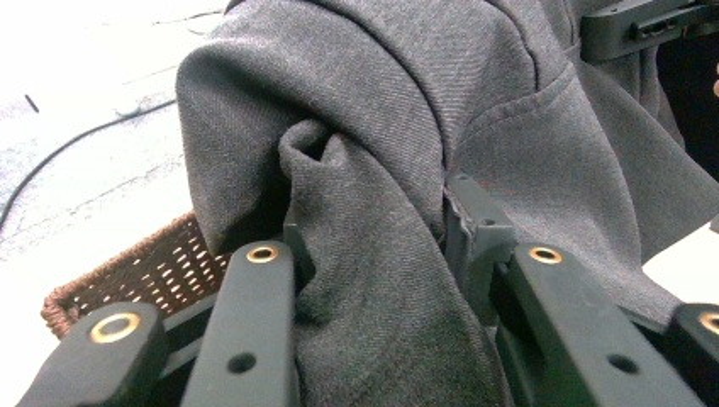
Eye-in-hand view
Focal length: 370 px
From the viewpoint of this photo, pixel (275, 34) is eighty-five millimetres away.
From the lens, pixel (36, 168) is about one thousand two hundred twenty-one millimetres away.
Comparing pixel (540, 356) with pixel (46, 231), the object at greater depth is pixel (46, 231).
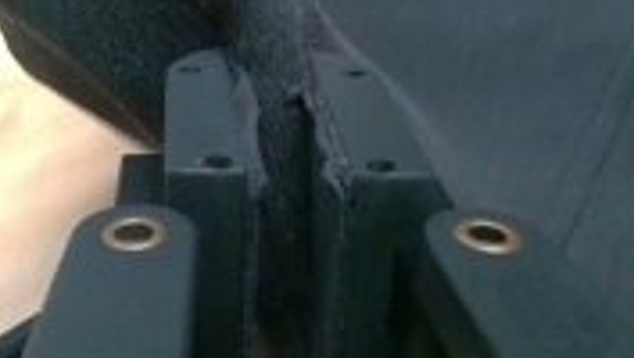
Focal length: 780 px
From the viewpoint of this photo, pixel (381, 144) is ninety-three millimetres away.
From the lens, pixel (428, 73) is about two hundred thirty millimetres away.
Comparing pixel (445, 91) with pixel (453, 277), the object at greater depth is pixel (445, 91).
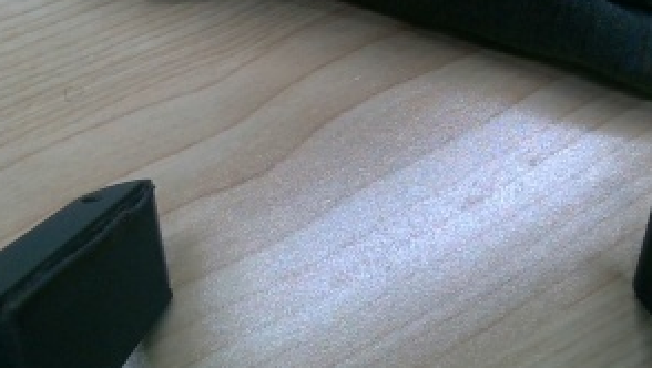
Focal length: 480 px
From the viewpoint of this photo, pixel (586, 154) is one hundred seven millimetres away.
From the lens, pixel (63, 222) is about seventy-one millimetres away.
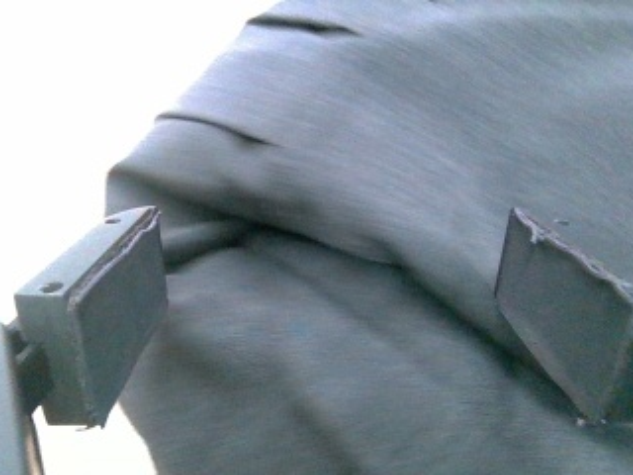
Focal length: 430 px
From the viewpoint of this photo, pixel (364, 163) is one hundred forty-six millimetres away.
From the lens, pixel (554, 280) is about eighty-five millimetres away.
